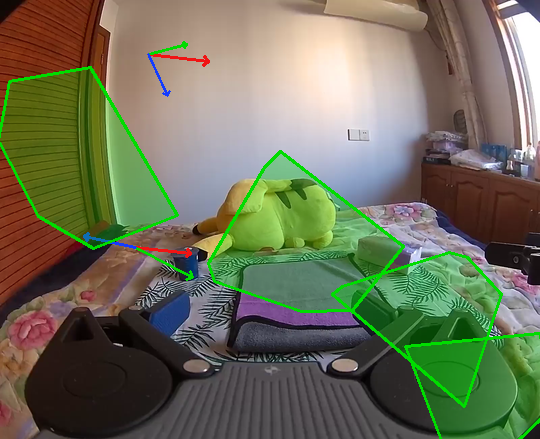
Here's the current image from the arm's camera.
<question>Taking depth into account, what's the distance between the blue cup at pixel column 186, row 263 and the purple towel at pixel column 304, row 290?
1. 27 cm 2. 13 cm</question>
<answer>1.</answer>
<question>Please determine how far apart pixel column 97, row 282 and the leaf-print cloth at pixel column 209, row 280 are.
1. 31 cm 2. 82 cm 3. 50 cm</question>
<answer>1.</answer>
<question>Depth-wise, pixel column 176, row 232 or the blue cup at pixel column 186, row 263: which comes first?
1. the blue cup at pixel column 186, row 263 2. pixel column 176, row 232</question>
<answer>1.</answer>
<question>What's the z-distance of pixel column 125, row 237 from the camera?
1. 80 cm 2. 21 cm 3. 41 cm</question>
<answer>1.</answer>
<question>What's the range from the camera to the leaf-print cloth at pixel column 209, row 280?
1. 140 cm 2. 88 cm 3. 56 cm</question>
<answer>3.</answer>
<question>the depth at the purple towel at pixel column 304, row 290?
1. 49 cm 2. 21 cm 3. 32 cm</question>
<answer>1.</answer>
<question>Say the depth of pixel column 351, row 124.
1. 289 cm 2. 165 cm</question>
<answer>2.</answer>
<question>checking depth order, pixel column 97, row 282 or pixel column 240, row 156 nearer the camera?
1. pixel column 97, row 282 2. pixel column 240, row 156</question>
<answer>1.</answer>
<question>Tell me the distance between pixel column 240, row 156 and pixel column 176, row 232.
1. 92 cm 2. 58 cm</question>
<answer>1.</answer>
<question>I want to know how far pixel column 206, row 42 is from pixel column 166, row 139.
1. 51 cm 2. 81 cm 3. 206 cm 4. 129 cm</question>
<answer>2.</answer>
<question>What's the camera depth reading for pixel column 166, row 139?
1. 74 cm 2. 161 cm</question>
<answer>2.</answer>
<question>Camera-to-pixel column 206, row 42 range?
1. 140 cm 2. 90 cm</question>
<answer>1.</answer>
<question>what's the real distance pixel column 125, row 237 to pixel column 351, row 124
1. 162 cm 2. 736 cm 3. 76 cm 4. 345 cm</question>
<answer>1.</answer>
